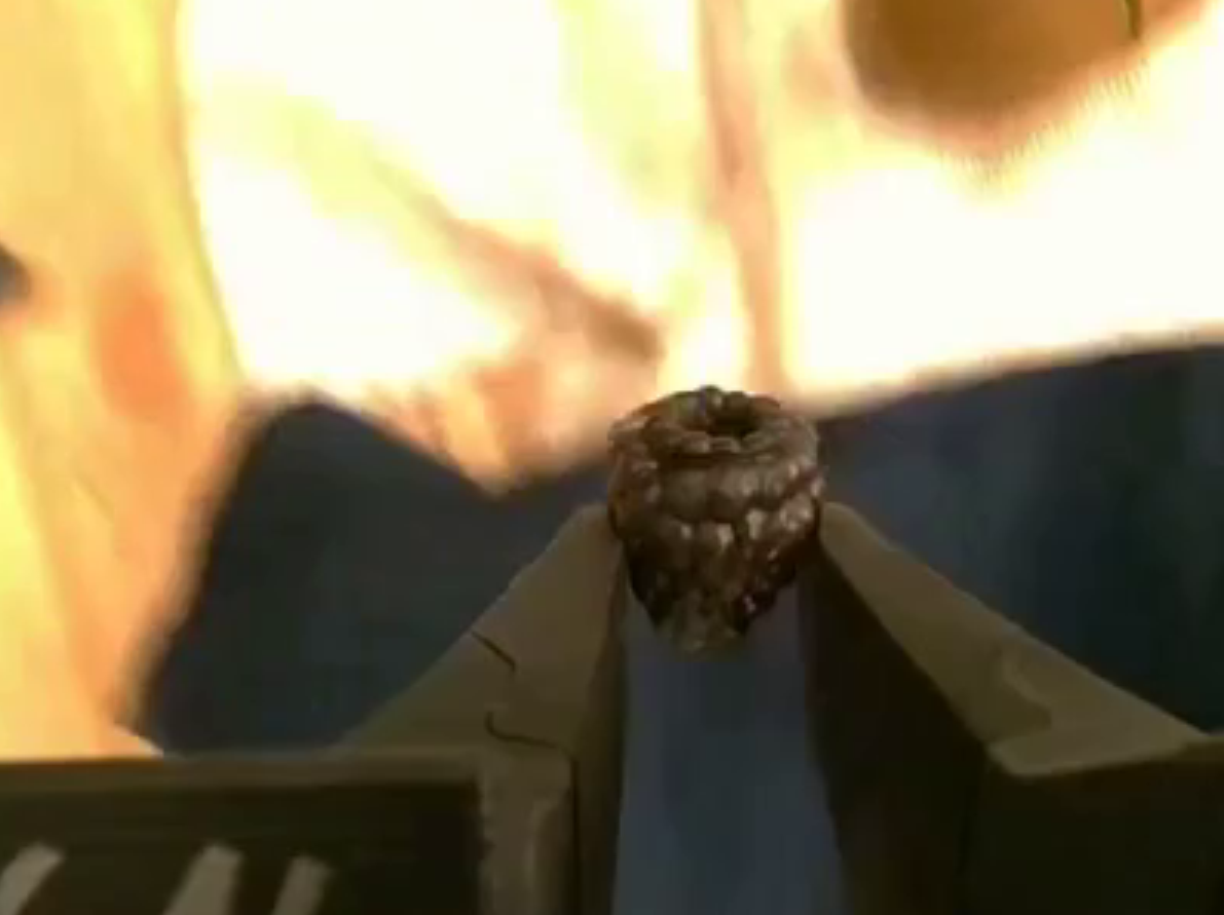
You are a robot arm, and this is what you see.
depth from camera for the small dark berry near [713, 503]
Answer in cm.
Roughly 9.7cm
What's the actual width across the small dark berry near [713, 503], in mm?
Roughly 21mm
